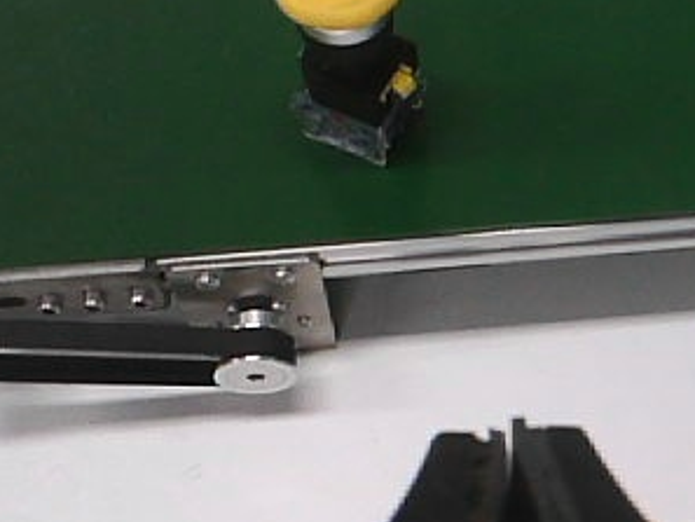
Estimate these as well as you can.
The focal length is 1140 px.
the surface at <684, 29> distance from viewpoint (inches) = 16
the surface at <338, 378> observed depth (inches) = 17
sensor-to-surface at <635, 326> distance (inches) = 17
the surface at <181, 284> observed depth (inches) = 15
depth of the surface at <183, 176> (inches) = 15
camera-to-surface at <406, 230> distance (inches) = 15
